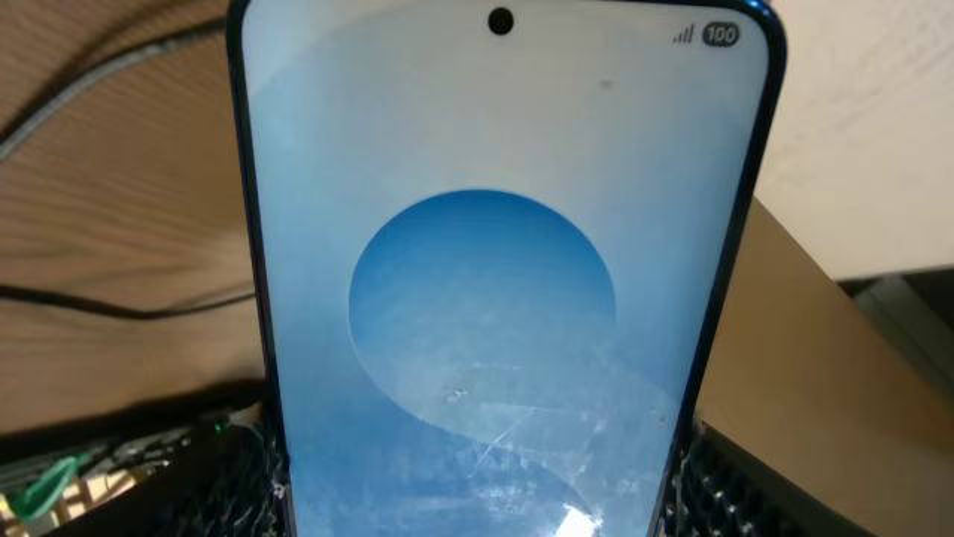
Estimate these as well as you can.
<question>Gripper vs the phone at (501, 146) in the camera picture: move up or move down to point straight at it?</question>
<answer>It has to go up to point at the phone at (501, 146).</answer>
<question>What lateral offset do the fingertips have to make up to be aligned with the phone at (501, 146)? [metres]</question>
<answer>That's 0.004 meters right.</answer>
